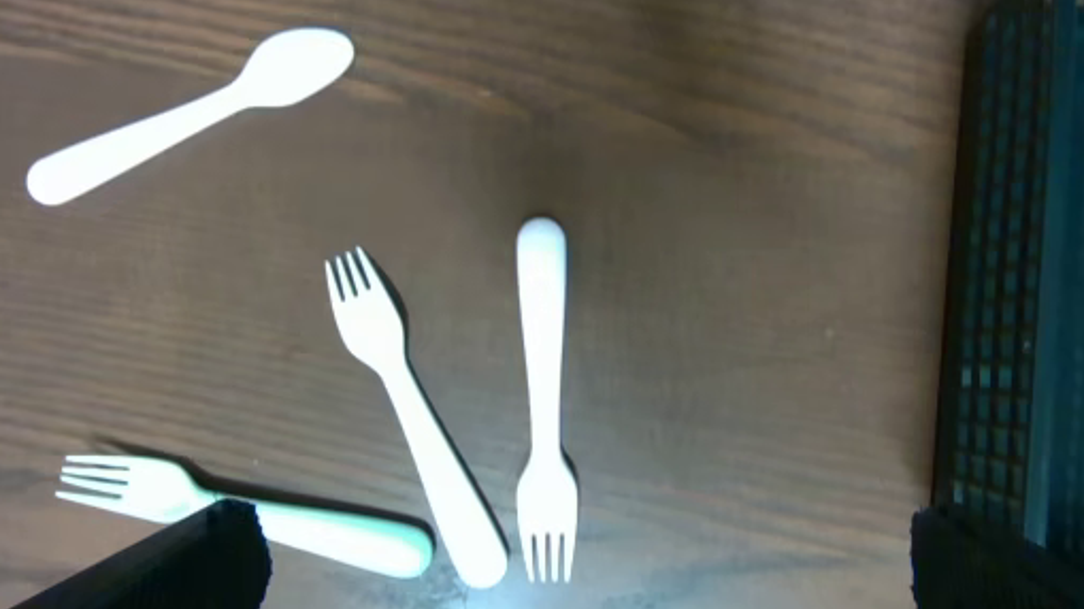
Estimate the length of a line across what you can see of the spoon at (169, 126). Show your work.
Physical size: about 16.1 cm
Endpoints: (33, 195), (345, 38)
Size in the image = sqrt((345 - 33)^2 + (195 - 38)^2) = 349 px
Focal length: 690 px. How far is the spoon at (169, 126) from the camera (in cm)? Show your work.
Distance = focal length * physical size / size in the image = 690 * 16.1 / 349 = 31.8 cm
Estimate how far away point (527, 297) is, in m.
0.31
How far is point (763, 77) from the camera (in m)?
0.33
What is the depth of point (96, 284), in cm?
31.2
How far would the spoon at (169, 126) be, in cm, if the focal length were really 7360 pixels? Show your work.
Distance = focal length * physical size / size in the image = 7360 * 16.1 / 349 = 339.5 cm
